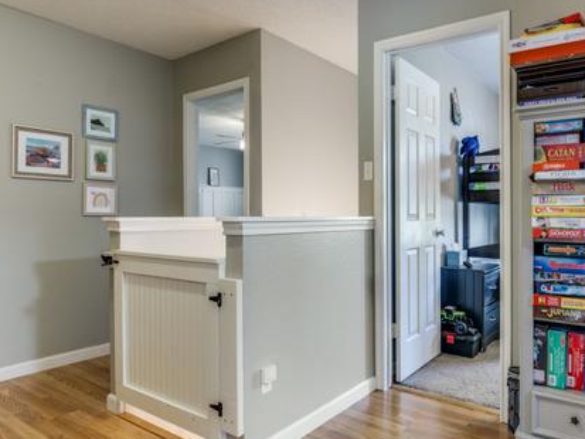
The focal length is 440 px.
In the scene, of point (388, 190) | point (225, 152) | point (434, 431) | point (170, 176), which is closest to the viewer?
point (434, 431)

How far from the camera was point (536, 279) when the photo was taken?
177cm

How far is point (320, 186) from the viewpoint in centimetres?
395

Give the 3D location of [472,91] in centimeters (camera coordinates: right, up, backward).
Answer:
(183, 130, -428)

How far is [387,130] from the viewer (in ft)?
8.76

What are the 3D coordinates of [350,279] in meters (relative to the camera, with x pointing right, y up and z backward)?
(0.34, -0.34, -2.51)

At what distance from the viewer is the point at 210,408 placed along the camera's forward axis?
200cm

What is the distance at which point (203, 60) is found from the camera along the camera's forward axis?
12.7 ft

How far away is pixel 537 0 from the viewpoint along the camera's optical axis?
203 centimetres

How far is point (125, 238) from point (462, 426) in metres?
1.99

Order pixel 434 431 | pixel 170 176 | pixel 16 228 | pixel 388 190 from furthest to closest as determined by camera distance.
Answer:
pixel 170 176 → pixel 16 228 → pixel 388 190 → pixel 434 431

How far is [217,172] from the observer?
362 inches

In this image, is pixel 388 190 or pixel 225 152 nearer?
pixel 388 190

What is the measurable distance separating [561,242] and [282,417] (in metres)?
1.46

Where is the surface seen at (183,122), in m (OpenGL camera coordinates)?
(-0.93, 0.86, -4.04)

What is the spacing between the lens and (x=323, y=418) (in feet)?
7.49

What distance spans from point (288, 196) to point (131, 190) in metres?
1.31

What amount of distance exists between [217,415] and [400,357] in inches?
49.6

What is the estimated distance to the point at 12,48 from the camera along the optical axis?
321 centimetres

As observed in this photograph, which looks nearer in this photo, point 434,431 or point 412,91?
point 434,431

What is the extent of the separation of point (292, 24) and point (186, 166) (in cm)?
154

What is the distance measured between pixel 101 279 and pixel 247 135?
5.20ft

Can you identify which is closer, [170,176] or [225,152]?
[170,176]
